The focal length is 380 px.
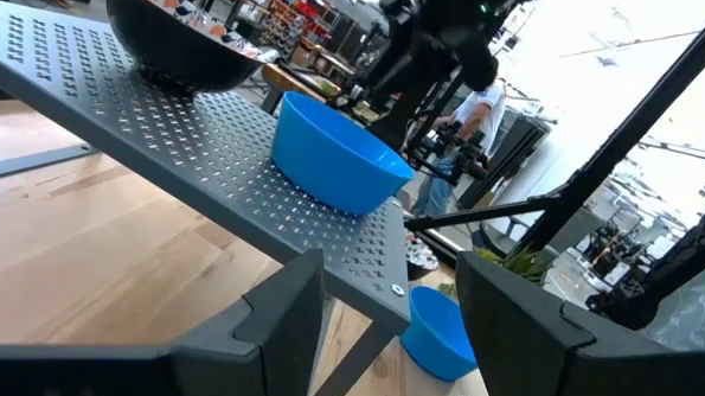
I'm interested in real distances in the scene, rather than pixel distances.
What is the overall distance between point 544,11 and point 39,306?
14.260ft

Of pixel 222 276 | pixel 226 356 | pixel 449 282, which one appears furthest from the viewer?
pixel 449 282

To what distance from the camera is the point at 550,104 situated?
12.598ft

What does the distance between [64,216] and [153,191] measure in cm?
10.7

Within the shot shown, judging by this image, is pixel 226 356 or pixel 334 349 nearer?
pixel 226 356

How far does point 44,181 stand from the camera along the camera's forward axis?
34.2 cm

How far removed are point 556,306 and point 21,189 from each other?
400 mm

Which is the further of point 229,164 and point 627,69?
point 627,69

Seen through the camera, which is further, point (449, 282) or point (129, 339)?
point (449, 282)

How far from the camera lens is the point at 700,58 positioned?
0.572m

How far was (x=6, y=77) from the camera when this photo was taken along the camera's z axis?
20.7 cm

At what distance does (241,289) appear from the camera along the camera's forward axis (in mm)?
373

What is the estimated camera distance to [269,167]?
0.292 m

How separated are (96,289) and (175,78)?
165mm

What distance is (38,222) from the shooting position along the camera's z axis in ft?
0.994

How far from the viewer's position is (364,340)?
0.235 meters

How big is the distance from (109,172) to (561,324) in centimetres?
45.3

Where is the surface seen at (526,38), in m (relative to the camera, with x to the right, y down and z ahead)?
(1.713, -1.567, 3.720)

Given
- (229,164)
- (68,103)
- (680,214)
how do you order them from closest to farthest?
(68,103) < (229,164) < (680,214)

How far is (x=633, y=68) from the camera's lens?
11.619 feet

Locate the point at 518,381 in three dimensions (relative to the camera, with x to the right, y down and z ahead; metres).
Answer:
(0.032, 0.036, 0.073)

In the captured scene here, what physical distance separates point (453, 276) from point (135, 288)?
0.616 metres

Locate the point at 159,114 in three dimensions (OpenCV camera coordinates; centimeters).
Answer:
(-12.9, -5.6, 26.0)
